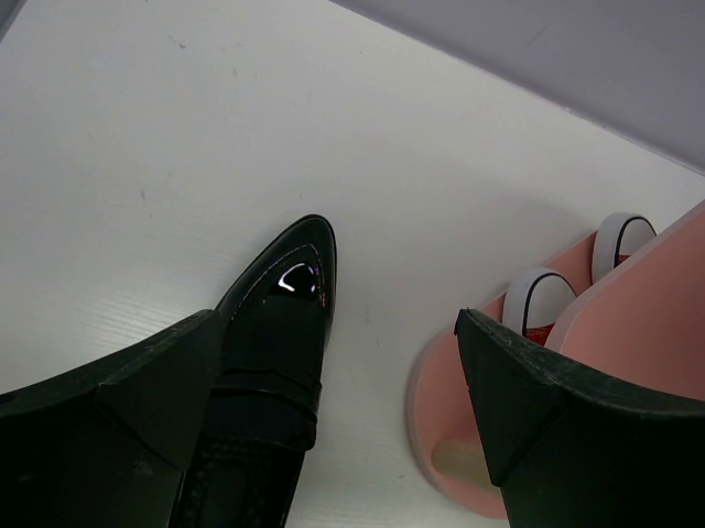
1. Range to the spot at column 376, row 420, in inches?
14.9 in
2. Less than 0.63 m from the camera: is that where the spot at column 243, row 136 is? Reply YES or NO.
YES
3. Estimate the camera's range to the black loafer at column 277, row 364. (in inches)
11.3 in
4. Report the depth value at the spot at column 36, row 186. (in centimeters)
33.8 cm
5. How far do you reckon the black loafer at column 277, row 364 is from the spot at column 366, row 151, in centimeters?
24.7 cm
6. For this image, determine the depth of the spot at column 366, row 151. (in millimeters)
439 mm
